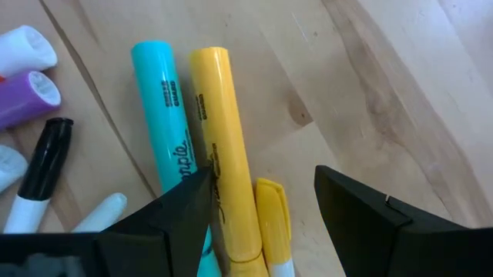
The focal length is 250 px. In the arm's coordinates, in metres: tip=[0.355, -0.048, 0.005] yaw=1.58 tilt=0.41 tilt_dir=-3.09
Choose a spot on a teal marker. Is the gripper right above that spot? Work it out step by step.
Teal marker: at (163, 115)
Going straight down, the gripper lands at: (268, 177)
Error right in the picture ≈ -0.045 m
Error up in the picture ≈ 0.027 m
Picture right, in the arm's axes = (cos(yaw), sin(yaw)) = (cos(1.58), sin(1.58)) = (-0.009, 1.000)
Picture up, in the arm's axes = (-sin(yaw), cos(yaw)) = (-1.000, -0.009)
Move = error right × picture right + error up × picture up = -0.045 × (-0.009, 1.000) + 0.027 × (-1.000, -0.009) = (-0.027, -0.045) m
Goal = tip + move = (0.355, -0.048) + (-0.027, -0.045) = (0.328, -0.093) m
Distance to move = √((-0.027)² + (-0.045)²) = 0.052 m
Lined up (within 0.02 m)? 0.052 ≥ 0.02, so no
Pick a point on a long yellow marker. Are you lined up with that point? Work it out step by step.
Long yellow marker: at (217, 146)
Going straight down, the gripper lands at: (268, 177)
Error right in the picture ≈ -0.022 m
Error up in the picture ≈ 0.014 m
Picture right, in the arm's axes = (cos(yaw), sin(yaw)) = (cos(1.58), sin(1.58)) = (-0.009, 1.000)
Picture up, in the arm's axes = (-sin(yaw), cos(yaw)) = (-1.000, -0.009)
Move = error right × picture right + error up × picture up = -0.022 × (-0.009, 1.000) + 0.014 × (-1.000, -0.009) = (-0.014, -0.022) m
Goal = tip + move = (0.355, -0.048) + (-0.014, -0.022) = (0.341, -0.070) m
Distance to move = √((-0.014)² + (-0.022)²) = 0.026 m
Lined up (within 0.02 m)? 0.026 ≥ 0.02, so no
